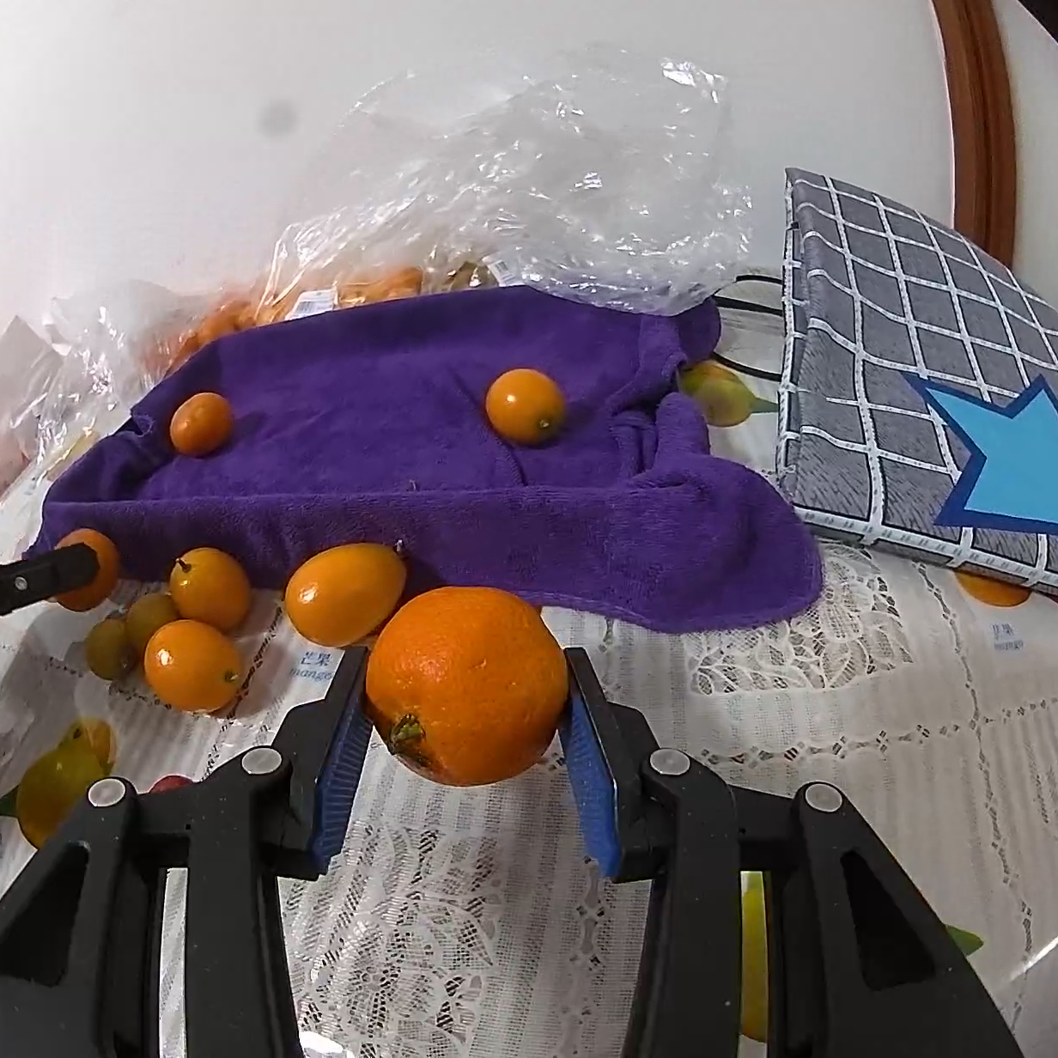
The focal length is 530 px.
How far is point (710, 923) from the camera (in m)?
0.044
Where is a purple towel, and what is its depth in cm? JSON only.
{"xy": [361, 435], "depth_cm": 26.7}
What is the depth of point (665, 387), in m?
0.203
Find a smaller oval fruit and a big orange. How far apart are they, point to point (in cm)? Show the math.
Smaller oval fruit: pixel (343, 591), depth ≈ 16.2 cm
Big orange: pixel (466, 679), depth ≈ 9.5 cm
Gap in the image plane ≈ 3.9 cm
Depth gap = 16.2 - 9.5 = 6.7 cm
Straight-line distance = sqrt(gap in the image plane^2 + depth gap^2) = sqrt(3.9^2 + 6.7^2) = 7.8 cm
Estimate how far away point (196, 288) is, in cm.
53.6
